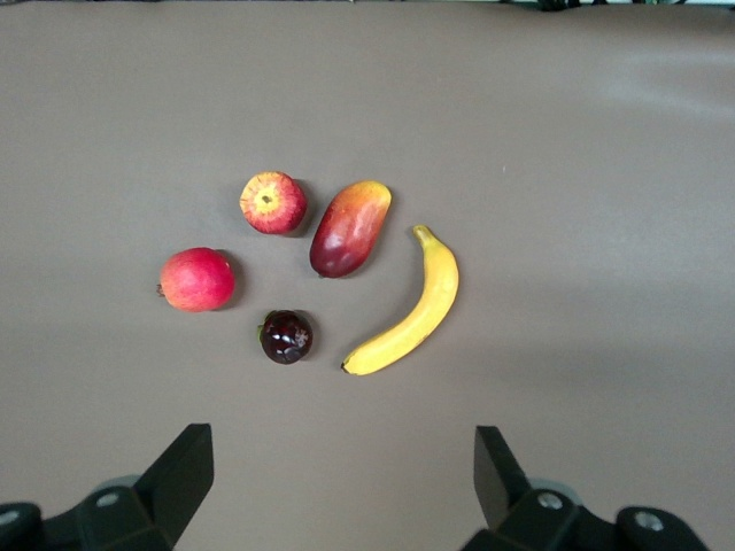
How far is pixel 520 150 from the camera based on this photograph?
511mm

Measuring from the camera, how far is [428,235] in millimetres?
505

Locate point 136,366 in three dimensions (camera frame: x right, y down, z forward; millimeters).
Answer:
(-300, 110, 564)

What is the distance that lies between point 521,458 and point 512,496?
0.47 m

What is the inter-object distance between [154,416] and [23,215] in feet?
1.00

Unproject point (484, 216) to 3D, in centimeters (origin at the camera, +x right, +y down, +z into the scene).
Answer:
(13.2, -7.5, 51.9)

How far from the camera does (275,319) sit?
0.50m

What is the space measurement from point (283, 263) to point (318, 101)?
7.76 inches

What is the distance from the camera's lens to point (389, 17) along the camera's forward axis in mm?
514

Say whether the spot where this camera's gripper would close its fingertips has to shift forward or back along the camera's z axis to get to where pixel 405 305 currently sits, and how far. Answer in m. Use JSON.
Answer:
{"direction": "forward", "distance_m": 0.369}

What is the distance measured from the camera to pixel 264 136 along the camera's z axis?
0.53m

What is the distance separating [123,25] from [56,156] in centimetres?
18.1

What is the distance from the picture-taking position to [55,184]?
0.56 meters

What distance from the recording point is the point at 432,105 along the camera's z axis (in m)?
0.52

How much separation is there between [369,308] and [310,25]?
0.34 meters

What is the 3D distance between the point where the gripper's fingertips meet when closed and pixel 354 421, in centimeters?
39.7

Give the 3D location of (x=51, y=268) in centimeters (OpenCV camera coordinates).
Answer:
(-40.8, -1.6, 56.3)

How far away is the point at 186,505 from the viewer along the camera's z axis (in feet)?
0.43

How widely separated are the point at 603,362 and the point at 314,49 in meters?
0.50

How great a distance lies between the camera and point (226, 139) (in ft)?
1.76

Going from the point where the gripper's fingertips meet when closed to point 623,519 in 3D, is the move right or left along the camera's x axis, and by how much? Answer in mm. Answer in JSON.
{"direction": "right", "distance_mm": 66}

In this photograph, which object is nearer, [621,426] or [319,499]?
[621,426]

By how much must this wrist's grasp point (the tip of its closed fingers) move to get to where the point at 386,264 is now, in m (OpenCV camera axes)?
(0.029, -0.081, 0.368)
